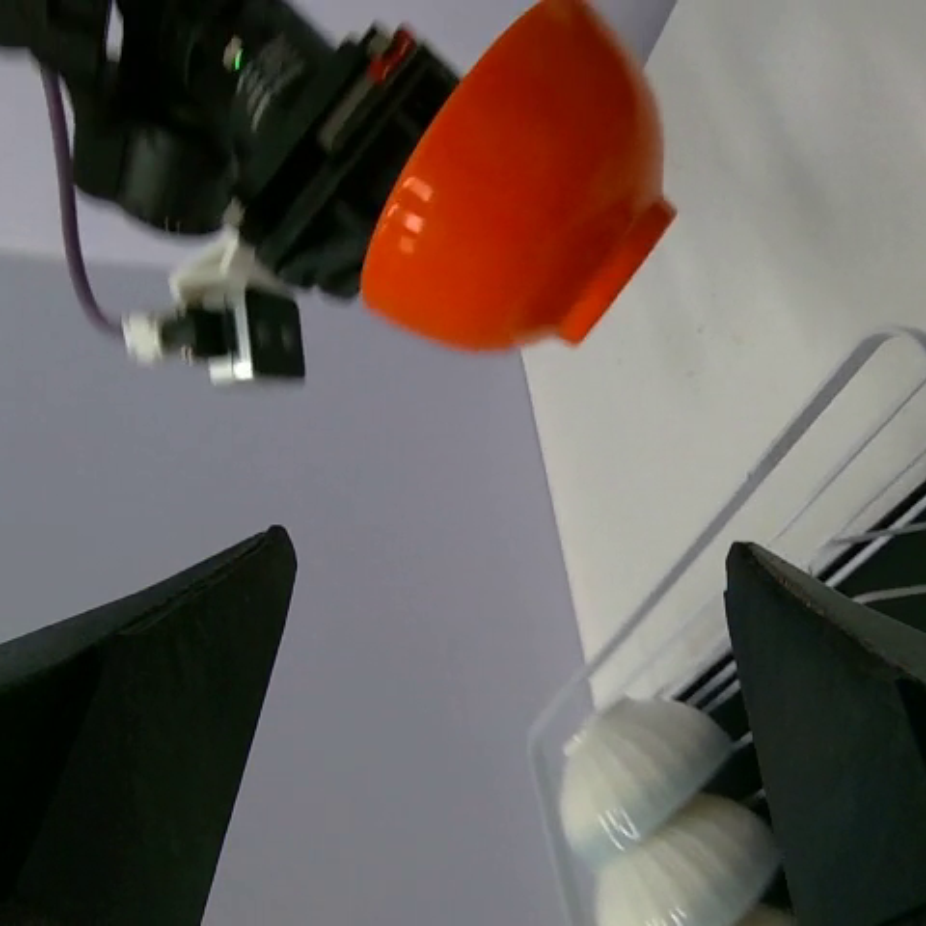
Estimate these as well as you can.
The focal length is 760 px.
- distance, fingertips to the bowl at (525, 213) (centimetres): 9.1
